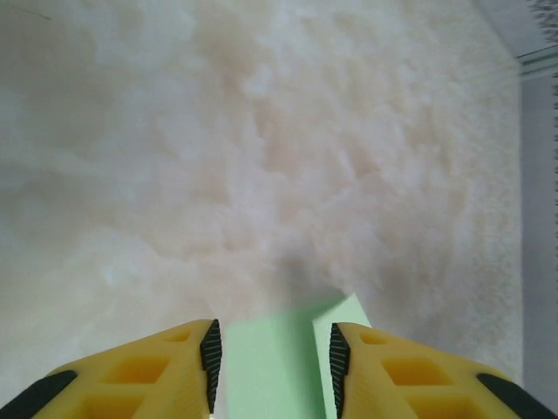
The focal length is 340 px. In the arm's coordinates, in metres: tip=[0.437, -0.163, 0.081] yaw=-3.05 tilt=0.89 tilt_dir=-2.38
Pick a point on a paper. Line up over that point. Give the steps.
Paper: pixel (275, 374)
Spot straight below the gripper: (155, 297)
Offset right in the picture: about 0.072 m
Offset up in the picture: about -0.052 m
Picture right, in the arm's axes = (cos(yaw), sin(yaw)) = (cos(-3.05), sin(-3.05)) = (-0.996, -0.091)
Picture up, in the arm's axes = (-sin(yaw), cos(yaw)) = (0.091, -0.996)
Move = offset right * picture right + offset up * picture up = 0.072 * (-0.996, -0.091) + (-0.052) * (0.091, -0.996) = (-0.076, 0.045) m
Goal = tip + move = (0.437, -0.163) + (-0.076, 0.045) = (0.361, -0.118) m
Length of the move = sqrt((-0.076)^2 + 0.045^2) = 0.088 m
Lined up before moving (within 0.02 m)? 0.088 >= 0.02, so no
